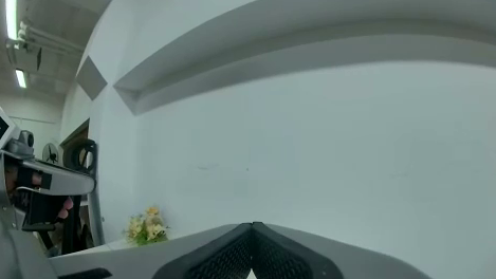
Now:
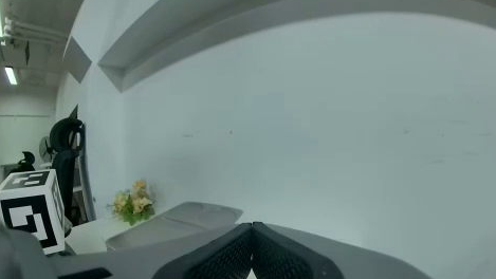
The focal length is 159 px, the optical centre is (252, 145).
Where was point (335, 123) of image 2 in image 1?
[345, 166]
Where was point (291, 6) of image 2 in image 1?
[306, 52]
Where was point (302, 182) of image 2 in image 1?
[314, 218]
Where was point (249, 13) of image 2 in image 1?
[266, 55]
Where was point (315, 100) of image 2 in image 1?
[327, 146]
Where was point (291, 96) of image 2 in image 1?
[305, 141]
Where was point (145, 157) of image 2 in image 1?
[158, 183]
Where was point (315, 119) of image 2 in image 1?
[327, 163]
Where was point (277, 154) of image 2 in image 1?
[291, 193]
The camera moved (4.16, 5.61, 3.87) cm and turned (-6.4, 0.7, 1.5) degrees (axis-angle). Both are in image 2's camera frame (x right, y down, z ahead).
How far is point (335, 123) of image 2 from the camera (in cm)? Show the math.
Same point in image 1: (345, 166)
Lens distortion: too large to triangulate
Depth ~ 33.0 cm
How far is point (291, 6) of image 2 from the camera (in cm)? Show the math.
Same point in image 1: (306, 52)
Lens distortion: too large to triangulate
Depth ~ 35.1 cm
